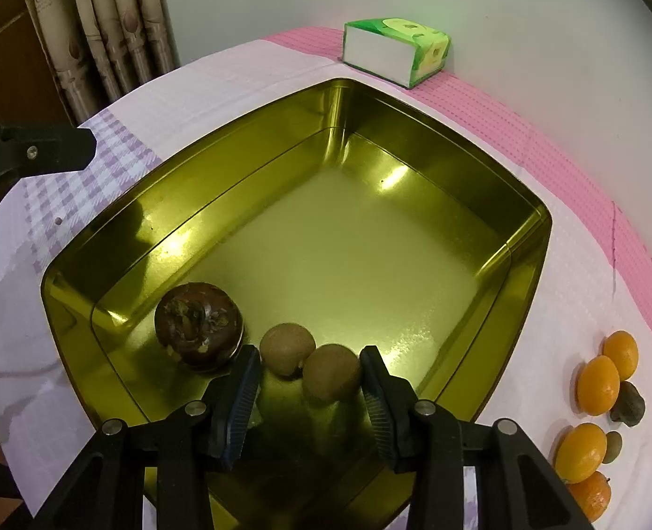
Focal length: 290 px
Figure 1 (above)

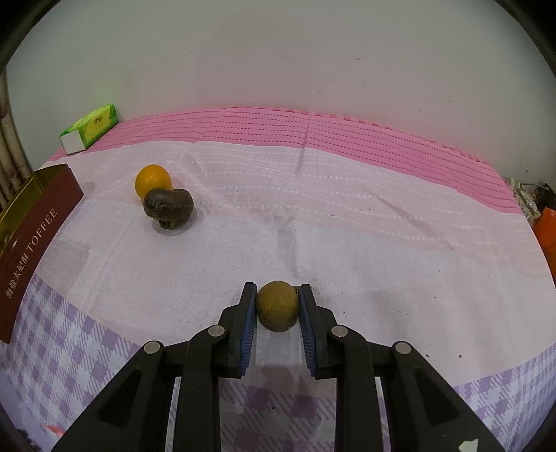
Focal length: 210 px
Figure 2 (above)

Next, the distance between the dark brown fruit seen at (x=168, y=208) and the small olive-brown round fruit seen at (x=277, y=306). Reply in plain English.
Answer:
It's about 10.2 cm.
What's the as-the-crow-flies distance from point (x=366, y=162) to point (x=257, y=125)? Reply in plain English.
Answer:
I'd say 16.7 cm.
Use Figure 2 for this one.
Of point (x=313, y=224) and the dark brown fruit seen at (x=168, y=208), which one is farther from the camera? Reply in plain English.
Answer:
point (x=313, y=224)
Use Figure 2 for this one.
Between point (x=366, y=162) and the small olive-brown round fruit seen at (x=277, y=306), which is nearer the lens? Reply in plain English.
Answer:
Closer: the small olive-brown round fruit seen at (x=277, y=306)
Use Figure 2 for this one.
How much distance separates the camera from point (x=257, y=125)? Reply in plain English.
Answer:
Estimated at 29.1 cm.
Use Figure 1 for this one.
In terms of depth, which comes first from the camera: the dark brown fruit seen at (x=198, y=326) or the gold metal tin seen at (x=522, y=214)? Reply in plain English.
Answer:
The dark brown fruit is closer.
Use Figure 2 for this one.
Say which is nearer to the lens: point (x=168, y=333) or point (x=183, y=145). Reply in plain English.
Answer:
Point (x=168, y=333) is nearer the lens.
